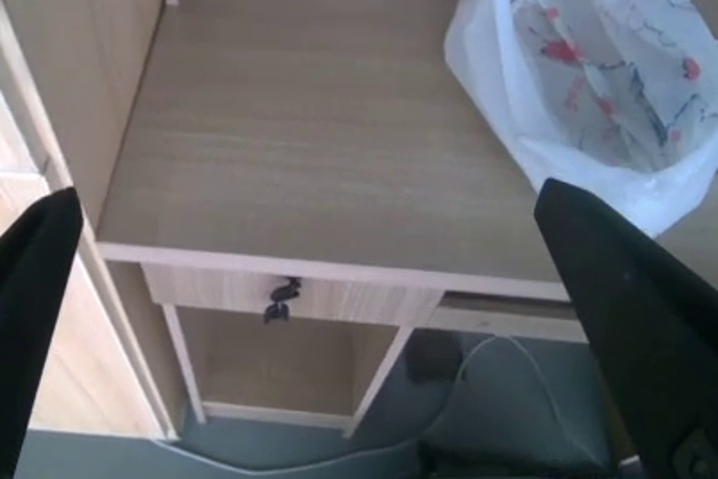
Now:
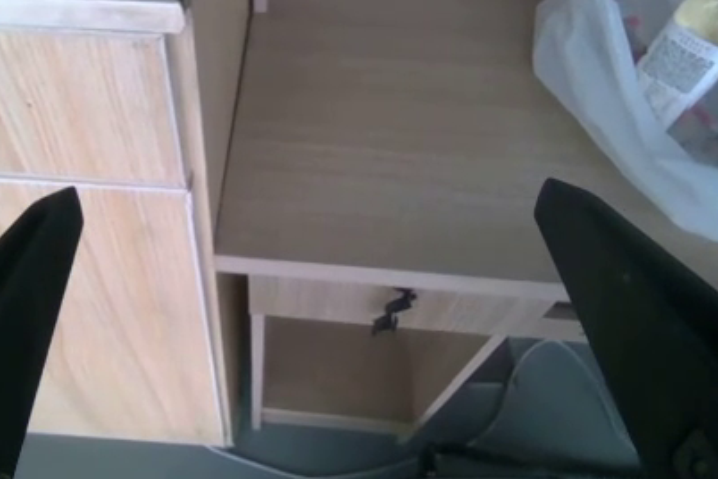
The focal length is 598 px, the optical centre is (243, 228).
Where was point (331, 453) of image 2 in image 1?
[276, 447]
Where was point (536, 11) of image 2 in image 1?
[456, 4]
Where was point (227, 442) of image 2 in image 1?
[169, 435]
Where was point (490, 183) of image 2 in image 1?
[382, 172]
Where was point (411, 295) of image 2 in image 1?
[296, 283]
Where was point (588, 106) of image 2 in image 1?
[480, 96]
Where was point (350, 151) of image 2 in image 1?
[246, 140]
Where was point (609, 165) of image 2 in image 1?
[505, 155]
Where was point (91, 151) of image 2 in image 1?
out of view
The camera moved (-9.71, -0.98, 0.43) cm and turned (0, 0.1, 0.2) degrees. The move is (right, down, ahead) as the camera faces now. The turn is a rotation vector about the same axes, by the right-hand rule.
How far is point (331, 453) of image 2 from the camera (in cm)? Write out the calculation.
In image 1: (276, 447)
Lens distortion: small
Without the rotation = (276, 447) rotated by (0, -0.1, -0.2) degrees = (276, 447)
Disparity in x = 276 - 331 = -55 px
Pixels from centre = 276 - 243 = 33 px
Depth = (focal length · move right - pixels from centre · move ahead) / disparity = (598 · (-9.71) - 33 · 0.43) / (-55) = (-5806.58 - 14.19) / (-55) = -5820.77 / (-55) = 105.8 cm
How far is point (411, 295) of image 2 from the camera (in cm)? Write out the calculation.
In image 1: (296, 283)
Lens distortion: small
Without the rotation = (296, 283) rotated by (0, -0.1, -0.2) degrees = (295, 283)
Disparity in x = 295 - 411 = -116 px
Pixels from centre = 295 - 243 = 52 px
Depth = (focal length · move right - pixels from centre · move ahead) / disparity = (598 · (-9.71) - 52 · 0.43) / (-116) = (-5806.58 - 22.36) / (-116) = -5828.94 / (-116) = 50.2 cm
